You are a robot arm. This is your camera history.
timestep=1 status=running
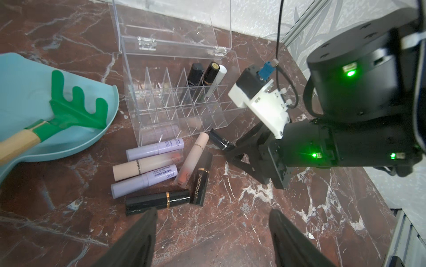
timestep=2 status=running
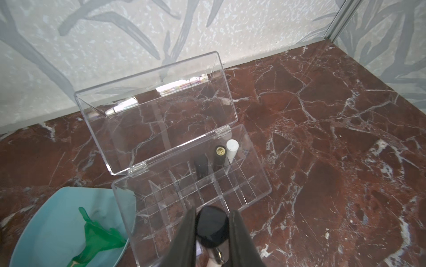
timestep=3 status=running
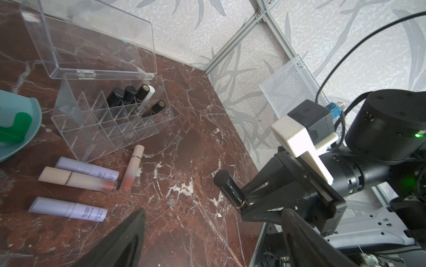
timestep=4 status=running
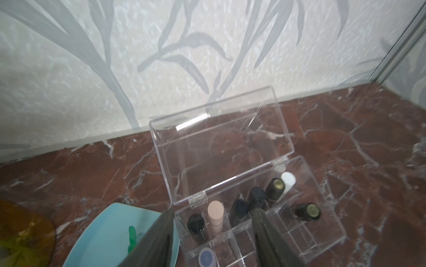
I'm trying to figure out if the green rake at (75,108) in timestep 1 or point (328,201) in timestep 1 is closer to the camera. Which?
The green rake at (75,108) in timestep 1
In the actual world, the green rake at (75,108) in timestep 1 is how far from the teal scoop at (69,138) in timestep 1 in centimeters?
3.7 cm
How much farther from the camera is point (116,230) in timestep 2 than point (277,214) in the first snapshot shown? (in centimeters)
14.1 cm
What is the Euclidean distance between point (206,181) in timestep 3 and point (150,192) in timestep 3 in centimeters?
17.4 cm
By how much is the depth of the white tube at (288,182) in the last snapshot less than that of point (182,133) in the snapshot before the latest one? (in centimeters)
25.3 cm
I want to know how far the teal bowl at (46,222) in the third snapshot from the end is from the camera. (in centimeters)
22.6 cm
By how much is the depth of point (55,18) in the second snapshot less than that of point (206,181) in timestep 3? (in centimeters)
19.6 cm
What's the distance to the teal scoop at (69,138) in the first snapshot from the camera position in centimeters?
18.7 cm
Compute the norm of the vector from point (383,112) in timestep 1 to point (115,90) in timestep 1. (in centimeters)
31.3 cm
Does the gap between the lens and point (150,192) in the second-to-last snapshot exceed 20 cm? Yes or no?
Yes
